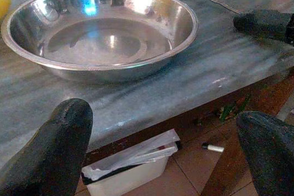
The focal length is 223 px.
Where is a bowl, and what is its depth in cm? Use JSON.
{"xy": [99, 27], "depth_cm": 23.7}
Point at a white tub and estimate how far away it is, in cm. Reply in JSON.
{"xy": [128, 172], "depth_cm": 67.4}
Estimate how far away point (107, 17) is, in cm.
24.5
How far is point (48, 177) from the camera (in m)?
0.061
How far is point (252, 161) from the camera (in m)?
0.086
